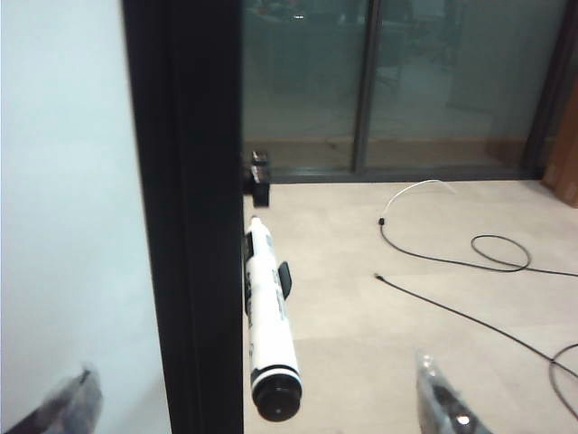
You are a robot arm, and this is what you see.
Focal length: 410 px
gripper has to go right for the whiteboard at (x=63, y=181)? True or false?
false
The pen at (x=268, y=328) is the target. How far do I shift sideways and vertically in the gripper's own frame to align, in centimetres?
left 0.1 cm; down 3.0 cm
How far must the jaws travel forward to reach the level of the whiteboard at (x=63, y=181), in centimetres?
6.6 cm
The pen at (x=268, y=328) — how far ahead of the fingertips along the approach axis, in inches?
1.7 in
